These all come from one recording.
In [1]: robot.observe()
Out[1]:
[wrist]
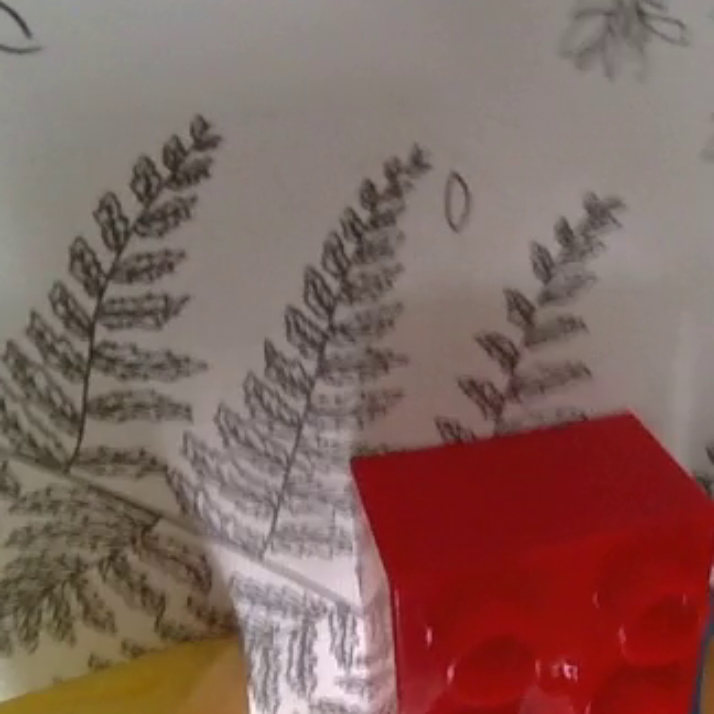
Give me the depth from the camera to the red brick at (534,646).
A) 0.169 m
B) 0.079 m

B) 0.079 m

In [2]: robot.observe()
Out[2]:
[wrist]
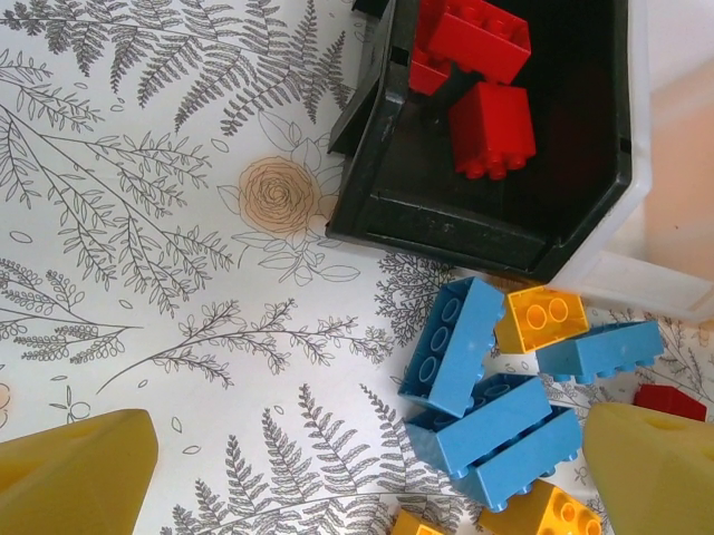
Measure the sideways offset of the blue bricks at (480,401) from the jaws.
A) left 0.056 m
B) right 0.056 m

B) right 0.056 m

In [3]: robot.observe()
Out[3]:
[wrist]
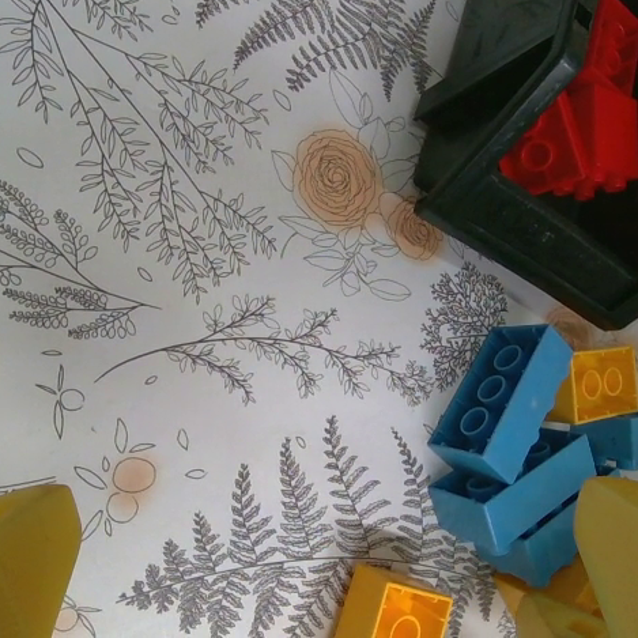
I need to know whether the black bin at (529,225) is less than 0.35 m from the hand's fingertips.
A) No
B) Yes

B) Yes

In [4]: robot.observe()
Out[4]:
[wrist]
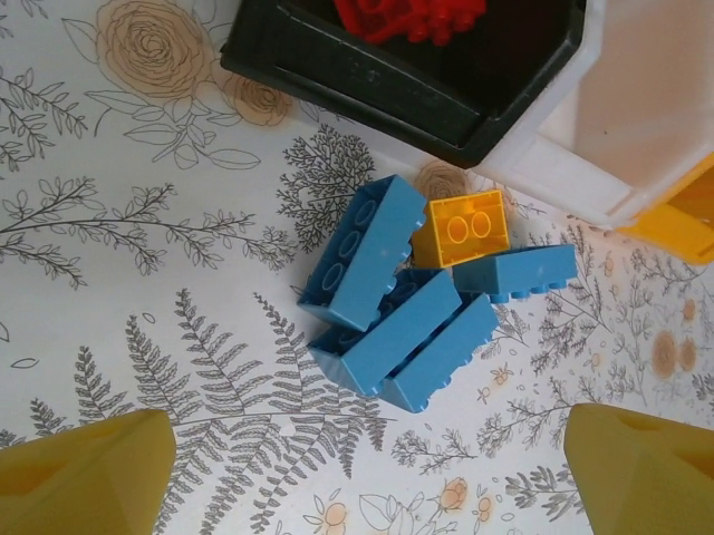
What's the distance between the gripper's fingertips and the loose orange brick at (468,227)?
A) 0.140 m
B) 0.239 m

A) 0.140 m

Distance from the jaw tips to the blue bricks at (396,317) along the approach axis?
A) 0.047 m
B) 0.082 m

B) 0.082 m

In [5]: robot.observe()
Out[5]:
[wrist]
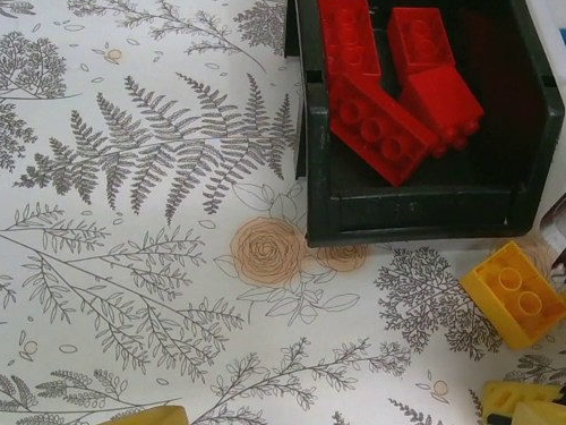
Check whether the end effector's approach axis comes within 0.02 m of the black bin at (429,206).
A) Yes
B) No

B) No

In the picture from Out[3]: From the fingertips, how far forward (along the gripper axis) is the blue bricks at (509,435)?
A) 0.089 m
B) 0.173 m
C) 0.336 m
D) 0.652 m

A) 0.089 m

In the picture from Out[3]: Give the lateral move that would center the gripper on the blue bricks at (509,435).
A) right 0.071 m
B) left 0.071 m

A) right 0.071 m

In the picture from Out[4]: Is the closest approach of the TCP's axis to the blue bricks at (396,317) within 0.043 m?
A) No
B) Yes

B) Yes

